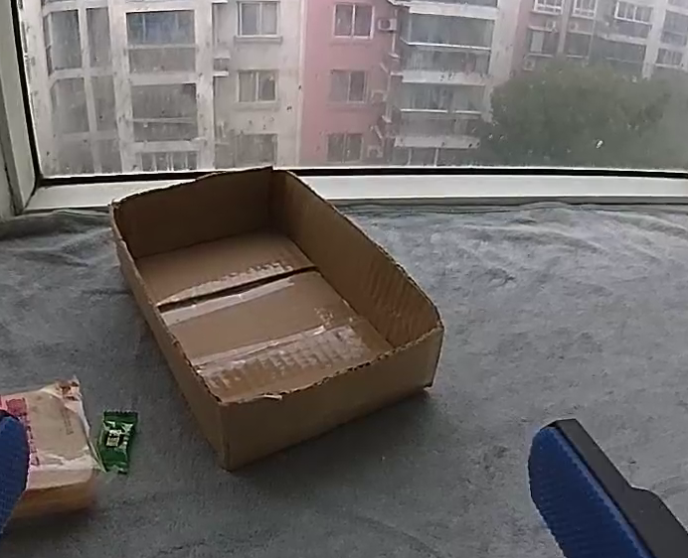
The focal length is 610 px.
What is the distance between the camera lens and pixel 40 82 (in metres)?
0.535

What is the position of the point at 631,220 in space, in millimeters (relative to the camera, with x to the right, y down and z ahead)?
(347, -65, 676)

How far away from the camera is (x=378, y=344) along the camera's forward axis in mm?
465

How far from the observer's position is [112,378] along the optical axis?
1.371ft

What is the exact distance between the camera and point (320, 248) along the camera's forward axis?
0.535 meters

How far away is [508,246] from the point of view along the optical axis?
1.993 feet

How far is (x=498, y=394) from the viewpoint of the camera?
441 mm

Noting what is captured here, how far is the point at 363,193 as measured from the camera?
64.0 cm

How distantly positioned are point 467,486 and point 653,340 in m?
0.250

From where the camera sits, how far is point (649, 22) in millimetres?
611

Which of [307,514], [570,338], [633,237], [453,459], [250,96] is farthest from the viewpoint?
[633,237]

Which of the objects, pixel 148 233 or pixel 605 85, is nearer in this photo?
pixel 148 233

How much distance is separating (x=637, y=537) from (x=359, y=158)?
0.602 m

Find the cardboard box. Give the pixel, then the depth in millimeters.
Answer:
[270,305], 497 millimeters

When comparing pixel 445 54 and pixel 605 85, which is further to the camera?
pixel 605 85

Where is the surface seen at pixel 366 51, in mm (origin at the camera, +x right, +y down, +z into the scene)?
(26, -227, 585)

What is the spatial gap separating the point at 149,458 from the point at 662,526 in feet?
1.125

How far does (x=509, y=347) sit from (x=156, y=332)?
275 mm
